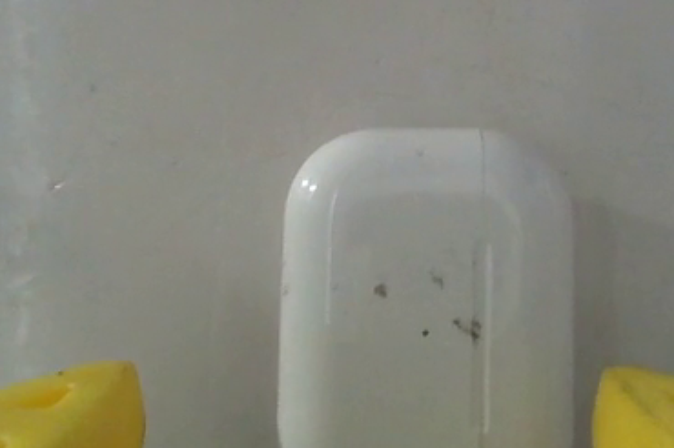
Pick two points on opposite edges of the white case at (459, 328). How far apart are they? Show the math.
Actual size ≈ 4.4 cm
Endpoints: (281, 327), (571, 330)
Apparent size = sqrt((571 - 281)^2 + (330 - 327)^2) = 290 px
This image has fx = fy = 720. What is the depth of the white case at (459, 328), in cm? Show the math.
Distance = focal length * actual size / apparent size = 720 * 4.4 / 290 = 10.9 cm
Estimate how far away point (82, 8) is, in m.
0.130
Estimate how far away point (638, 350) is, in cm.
11.9
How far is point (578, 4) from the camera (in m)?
0.125
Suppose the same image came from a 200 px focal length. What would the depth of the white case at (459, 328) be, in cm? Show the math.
Distance = focal length * actual size / apparent size = 200 * 4.4 / 290 = 3.0 cm
